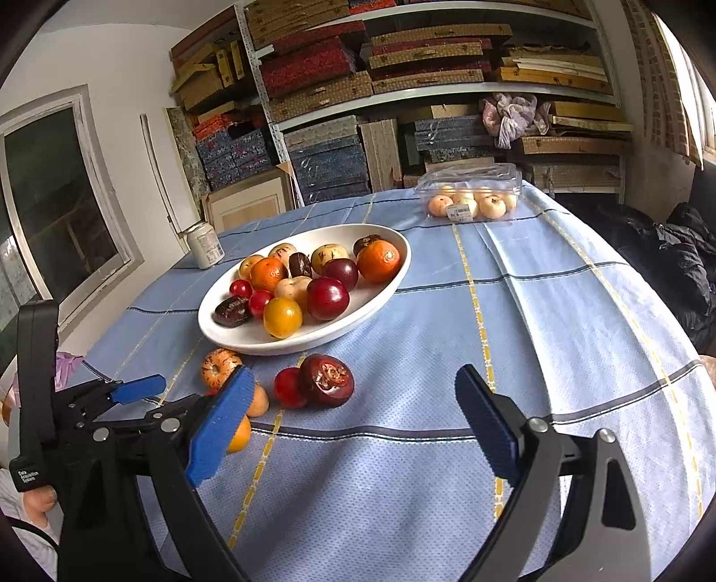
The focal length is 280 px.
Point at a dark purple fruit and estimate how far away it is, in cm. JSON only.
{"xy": [232, 312], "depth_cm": 28.3}
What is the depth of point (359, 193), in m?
1.385
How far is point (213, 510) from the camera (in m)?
0.128
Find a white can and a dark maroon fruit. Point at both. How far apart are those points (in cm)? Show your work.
White can: pixel (202, 239), depth ≈ 49.0 cm
Dark maroon fruit: pixel (326, 383), depth ≈ 17.8 cm
Offset across the image ≈ 33.6 cm
Depth offset = 49.0 − 17.8 = 31.2 cm
Total distance = √(offset across the image² + depth offset²) = √(33.6² + 31.2²) = 45.9 cm
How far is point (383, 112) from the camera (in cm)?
120.3
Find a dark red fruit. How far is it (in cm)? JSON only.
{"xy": [287, 392], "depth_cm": 18.6}
